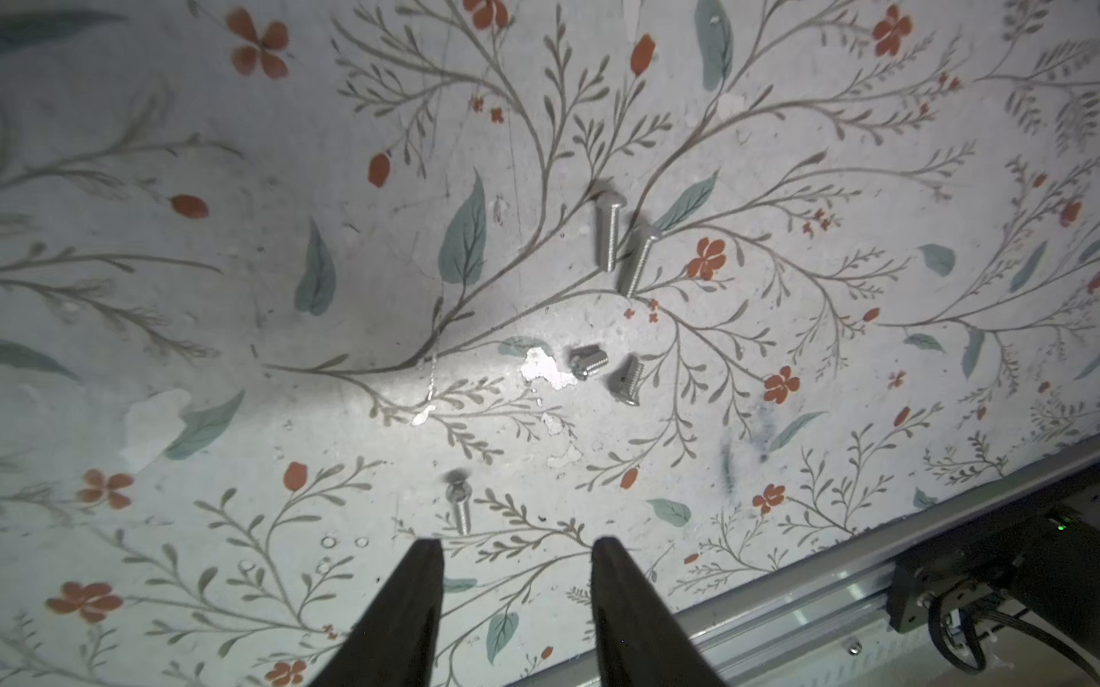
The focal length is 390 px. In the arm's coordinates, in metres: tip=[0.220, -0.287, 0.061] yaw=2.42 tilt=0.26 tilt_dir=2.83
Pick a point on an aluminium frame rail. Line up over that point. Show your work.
Aluminium frame rail: at (835, 588)
Spot straight below the gripper: (491, 432)
Gap right in the picture ≈ 0.210 m
Gap up in the picture ≈ -0.139 m
Picture right, in the arm's axes = (cos(yaw), sin(yaw)) = (cos(2.42), sin(2.42)) = (-0.751, 0.661)
Picture up, in the arm's axes = (-sin(yaw), cos(yaw)) = (-0.661, -0.751)
Move = gap right · picture right + gap up · picture up = 0.210 · (-0.751, 0.661) + (-0.139) · (-0.661, -0.751) = (-0.066, 0.243) m
Goal = tip + move = (0.220, -0.287) + (-0.066, 0.243) = (0.154, -0.044) m
Distance to move = √((-0.066)² + 0.243²) = 0.252 m
Lined up before the move (within 0.02 m)? 0.252 ≥ 0.02, so no
